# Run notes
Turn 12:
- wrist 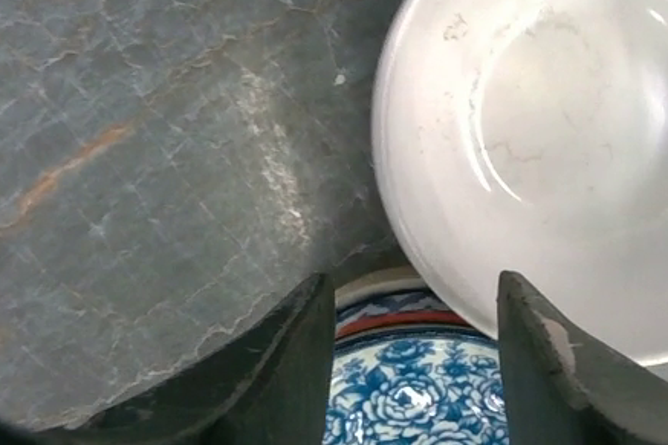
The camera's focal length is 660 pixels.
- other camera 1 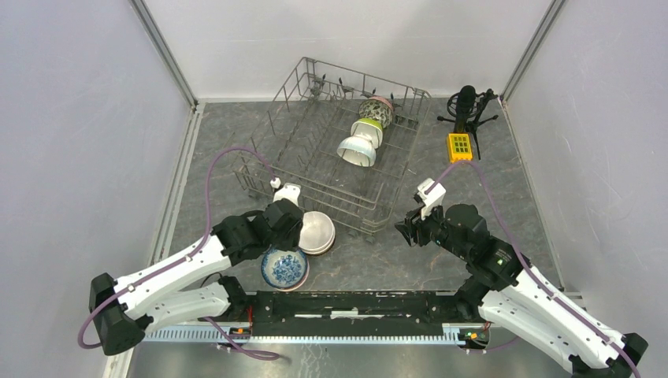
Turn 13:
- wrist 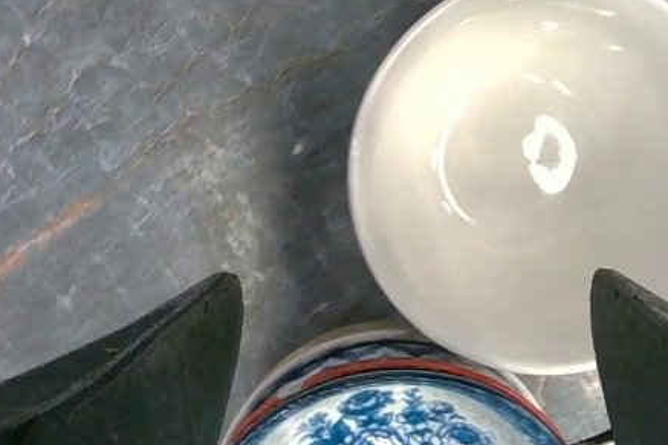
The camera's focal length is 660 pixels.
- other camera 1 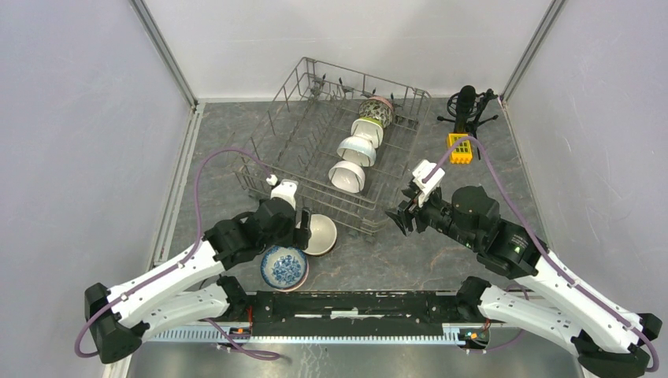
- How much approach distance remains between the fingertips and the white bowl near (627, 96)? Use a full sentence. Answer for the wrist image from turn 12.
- Looking down the gripper's axis, the fingertips are behind the white bowl near (627, 96) by 59 millimetres.
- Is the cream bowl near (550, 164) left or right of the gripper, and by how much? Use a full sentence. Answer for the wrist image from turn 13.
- To be in line with the cream bowl near (550, 164), the fingertips should slide 49 millimetres right.
